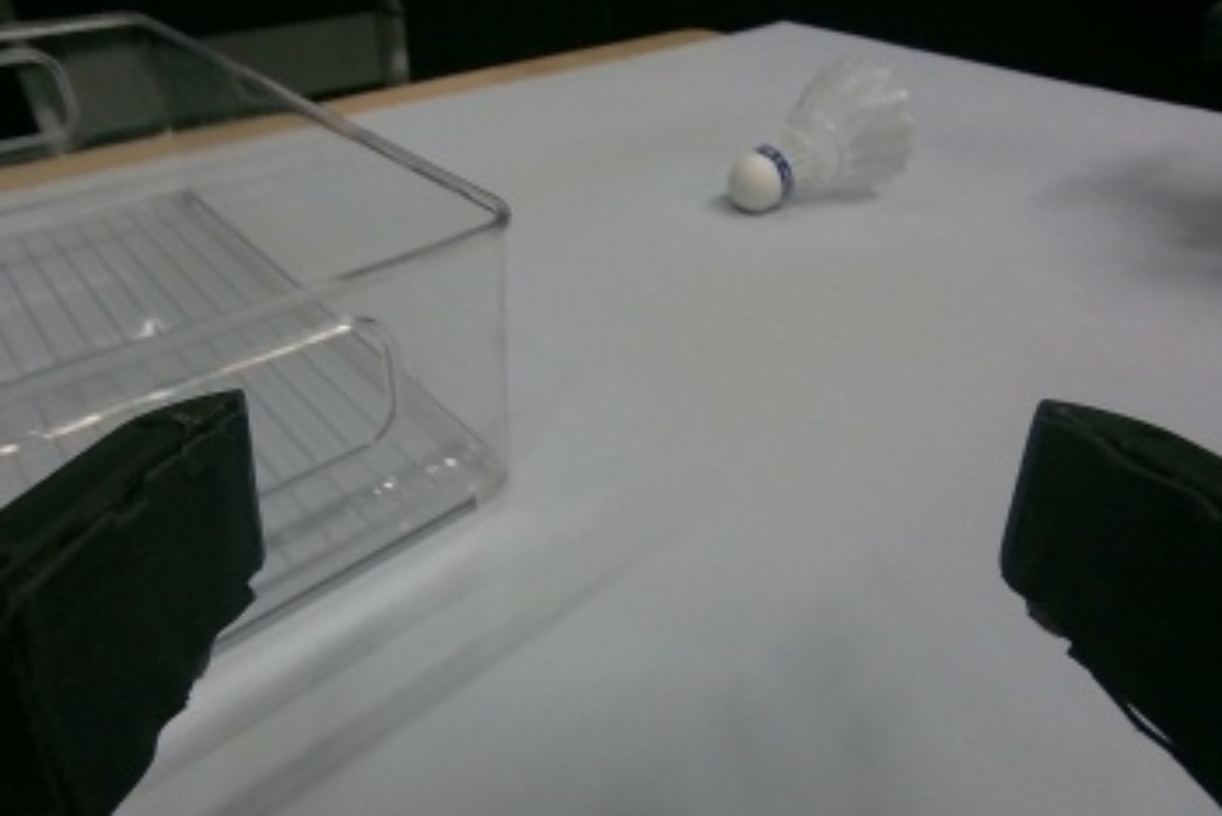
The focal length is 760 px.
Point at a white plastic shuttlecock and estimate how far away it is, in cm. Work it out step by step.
Location: (842, 152)
Edges: (776, 205), (898, 83)
Apparent size = sqrt((898 - 776)^2 + (205 - 83)^2) = 173 px
Real size ≈ 7.3 cm
Depth = focal length * real size / apparent size = 760 * 7.3 / 173 = 32.1 cm
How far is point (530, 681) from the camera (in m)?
0.162
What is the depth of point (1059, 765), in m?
0.151
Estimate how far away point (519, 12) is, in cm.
171.2
